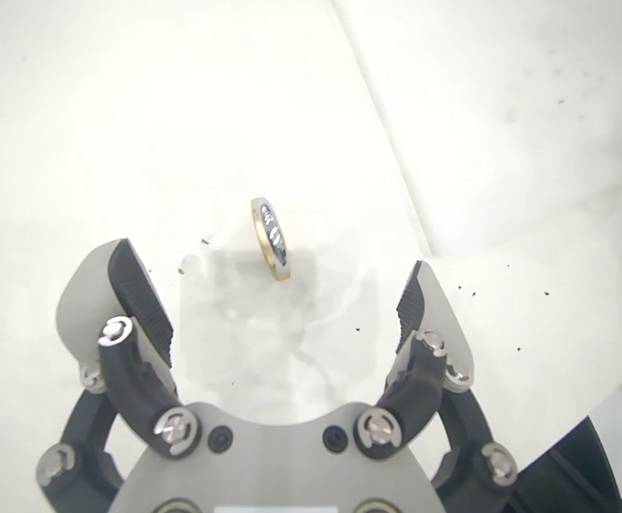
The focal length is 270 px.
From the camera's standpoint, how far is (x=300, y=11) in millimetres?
183

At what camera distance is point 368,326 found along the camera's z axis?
0.195m

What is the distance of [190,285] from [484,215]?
217mm

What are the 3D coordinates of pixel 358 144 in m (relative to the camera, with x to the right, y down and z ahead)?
(0.033, -0.078, 0.192)

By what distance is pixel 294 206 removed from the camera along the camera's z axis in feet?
0.603

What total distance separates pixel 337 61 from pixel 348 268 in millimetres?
146

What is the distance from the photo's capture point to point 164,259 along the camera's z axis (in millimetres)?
168

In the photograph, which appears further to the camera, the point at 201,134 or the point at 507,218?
the point at 507,218

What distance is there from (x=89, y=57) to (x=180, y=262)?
0.152 meters

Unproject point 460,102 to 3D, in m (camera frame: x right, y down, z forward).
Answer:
(0.112, -0.114, 0.206)

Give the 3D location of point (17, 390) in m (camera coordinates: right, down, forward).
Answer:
(-0.193, 0.089, 0.151)

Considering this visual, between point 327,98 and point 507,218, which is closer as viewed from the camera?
point 327,98

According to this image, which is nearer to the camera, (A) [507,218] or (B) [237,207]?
(B) [237,207]

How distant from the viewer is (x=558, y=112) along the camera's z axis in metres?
0.222

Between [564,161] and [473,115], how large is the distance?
0.089m

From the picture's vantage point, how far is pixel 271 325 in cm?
18.2

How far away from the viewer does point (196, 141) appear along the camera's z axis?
0.171 metres

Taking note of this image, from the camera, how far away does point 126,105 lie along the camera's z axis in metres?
0.162

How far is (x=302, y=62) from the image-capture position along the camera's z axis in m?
0.184

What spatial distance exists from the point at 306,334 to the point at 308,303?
0.021 metres

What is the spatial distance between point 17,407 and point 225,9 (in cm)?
30.5
